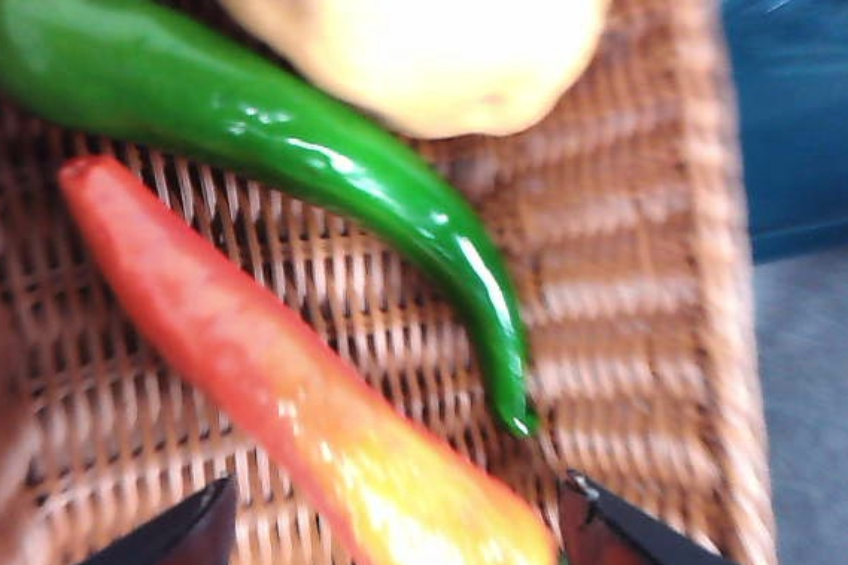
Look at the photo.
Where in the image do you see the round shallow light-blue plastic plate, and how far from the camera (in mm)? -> Not in this picture
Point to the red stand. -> No red stand in view
Locate a wicker basket with one point. -> (628, 312)
